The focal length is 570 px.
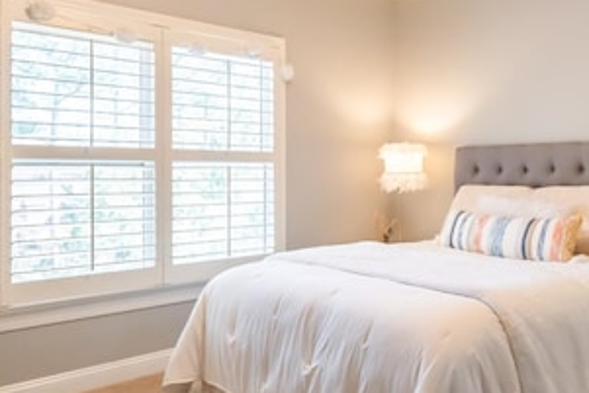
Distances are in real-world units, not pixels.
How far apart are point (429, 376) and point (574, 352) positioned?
0.65m

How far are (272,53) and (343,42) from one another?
0.67 metres

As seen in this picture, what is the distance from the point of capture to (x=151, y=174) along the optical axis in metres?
3.30

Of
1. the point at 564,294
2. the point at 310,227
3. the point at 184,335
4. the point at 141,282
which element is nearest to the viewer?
the point at 564,294

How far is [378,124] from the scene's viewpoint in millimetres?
4373

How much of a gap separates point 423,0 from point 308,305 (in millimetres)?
2963

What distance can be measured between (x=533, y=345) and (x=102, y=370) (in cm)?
233

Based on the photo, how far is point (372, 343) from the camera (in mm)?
1811

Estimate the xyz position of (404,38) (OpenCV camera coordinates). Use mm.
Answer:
(875, -1256, 4358)

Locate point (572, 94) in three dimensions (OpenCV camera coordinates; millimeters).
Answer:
(1693, -620, 3245)

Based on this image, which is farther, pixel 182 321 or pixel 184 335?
pixel 182 321

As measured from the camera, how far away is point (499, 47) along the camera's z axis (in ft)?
11.9

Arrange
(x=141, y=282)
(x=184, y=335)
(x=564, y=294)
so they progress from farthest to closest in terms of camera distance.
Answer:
1. (x=141, y=282)
2. (x=184, y=335)
3. (x=564, y=294)

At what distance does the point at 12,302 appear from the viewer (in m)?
2.95

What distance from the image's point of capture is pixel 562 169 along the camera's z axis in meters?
3.22

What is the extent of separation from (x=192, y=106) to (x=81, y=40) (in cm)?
68

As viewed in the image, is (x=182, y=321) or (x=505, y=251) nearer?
(x=505, y=251)

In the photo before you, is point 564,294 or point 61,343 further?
point 61,343

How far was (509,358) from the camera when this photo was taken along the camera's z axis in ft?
5.57

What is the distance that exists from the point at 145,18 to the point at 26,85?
71 centimetres

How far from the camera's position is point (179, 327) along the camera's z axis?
3.52 meters

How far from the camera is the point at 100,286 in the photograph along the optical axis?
125 inches

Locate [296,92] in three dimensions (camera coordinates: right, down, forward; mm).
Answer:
(31, -715, 3891)
